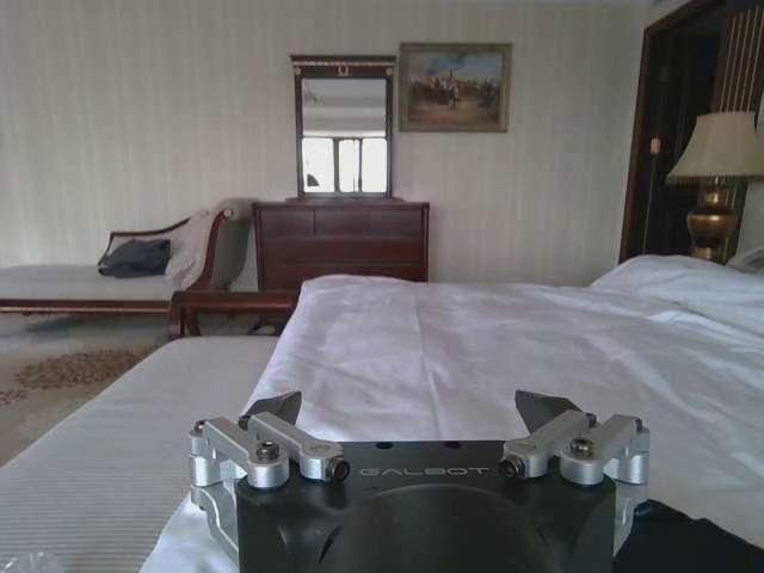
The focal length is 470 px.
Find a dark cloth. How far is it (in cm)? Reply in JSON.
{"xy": [134, 259], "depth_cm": 300.0}
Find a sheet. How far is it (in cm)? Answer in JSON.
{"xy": [390, 358], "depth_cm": 90.6}
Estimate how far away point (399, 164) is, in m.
3.48
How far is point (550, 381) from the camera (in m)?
0.81
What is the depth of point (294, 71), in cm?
325.7
